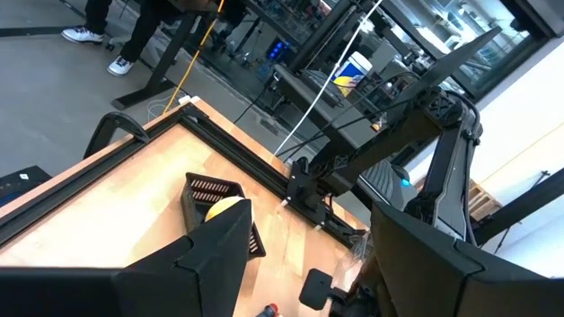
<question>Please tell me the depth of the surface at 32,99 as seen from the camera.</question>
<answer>about 157.8 cm</answer>
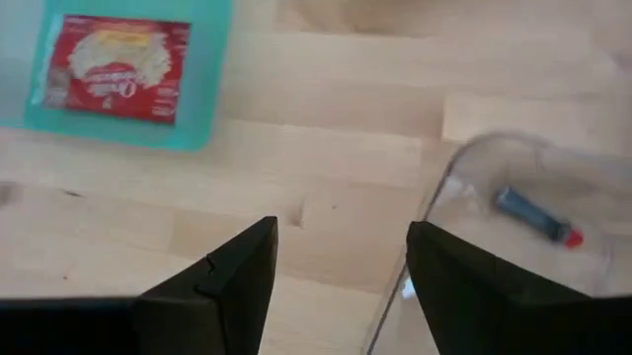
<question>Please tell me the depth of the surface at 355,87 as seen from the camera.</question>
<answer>about 29.5 cm</answer>
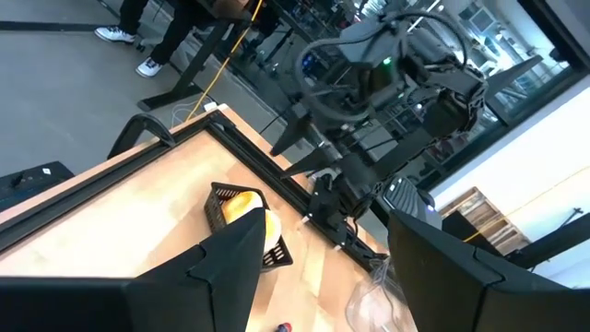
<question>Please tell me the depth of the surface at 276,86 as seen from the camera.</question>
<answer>about 356.8 cm</answer>
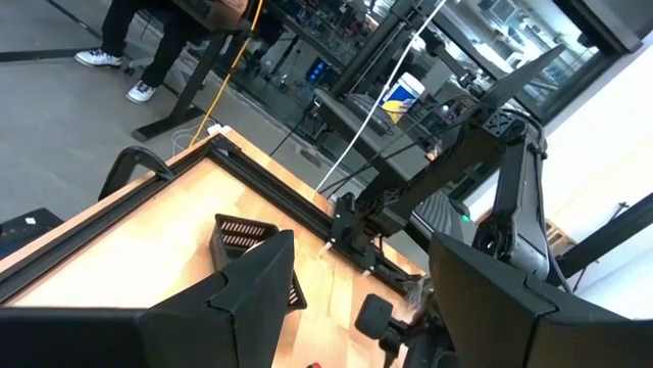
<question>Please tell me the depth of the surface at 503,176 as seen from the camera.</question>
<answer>about 45.3 cm</answer>
